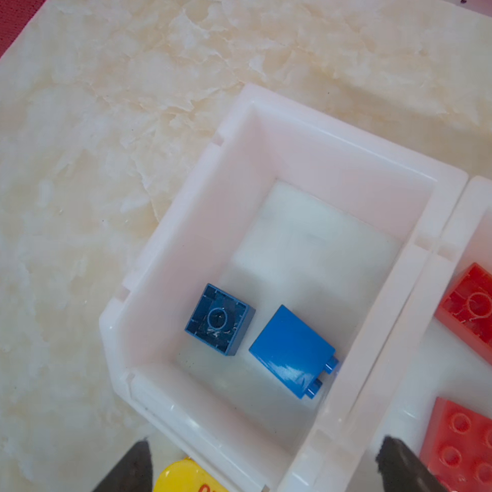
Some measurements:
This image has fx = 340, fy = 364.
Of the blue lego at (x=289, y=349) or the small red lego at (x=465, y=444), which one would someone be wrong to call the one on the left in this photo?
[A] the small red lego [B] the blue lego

A

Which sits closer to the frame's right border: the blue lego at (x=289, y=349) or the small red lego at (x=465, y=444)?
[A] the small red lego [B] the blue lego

A

